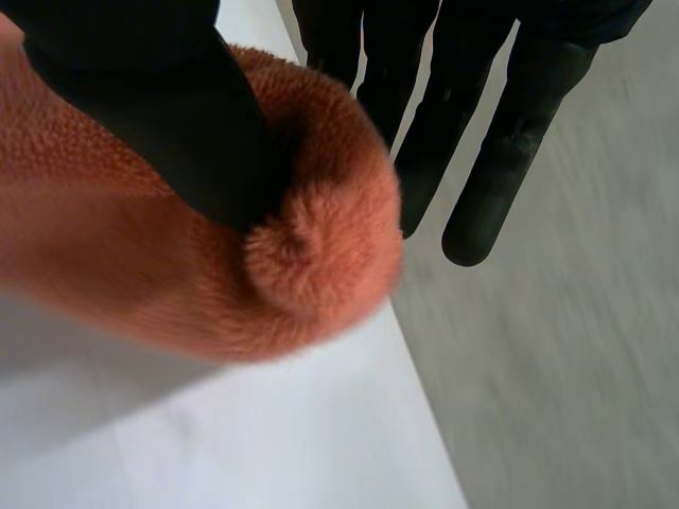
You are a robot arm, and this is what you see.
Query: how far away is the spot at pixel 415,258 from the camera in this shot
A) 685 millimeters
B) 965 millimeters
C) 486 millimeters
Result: A
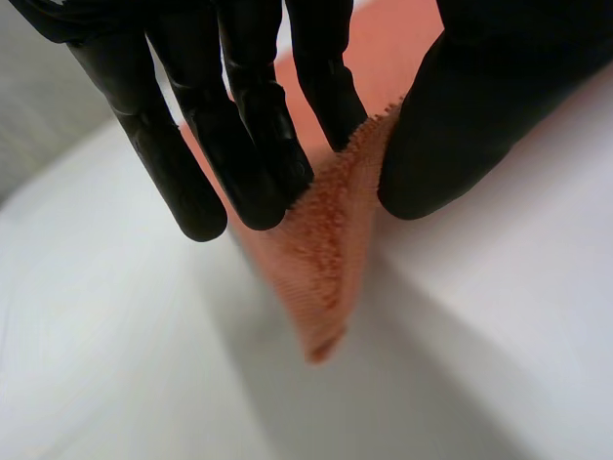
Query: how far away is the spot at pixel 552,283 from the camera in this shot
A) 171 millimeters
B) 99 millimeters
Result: A
